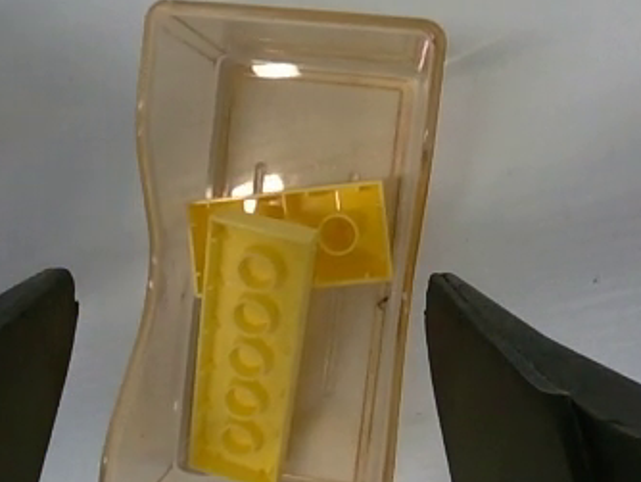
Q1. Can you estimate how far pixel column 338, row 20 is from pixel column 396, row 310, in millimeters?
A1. 106 millimeters

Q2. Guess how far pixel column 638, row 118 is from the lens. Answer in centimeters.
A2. 24.6 centimeters

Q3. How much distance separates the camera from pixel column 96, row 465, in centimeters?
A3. 27.8 centimeters

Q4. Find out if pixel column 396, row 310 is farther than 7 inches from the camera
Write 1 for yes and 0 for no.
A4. 1

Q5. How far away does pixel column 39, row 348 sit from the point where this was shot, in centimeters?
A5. 12.9 centimeters

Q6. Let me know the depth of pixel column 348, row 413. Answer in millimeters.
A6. 265 millimeters

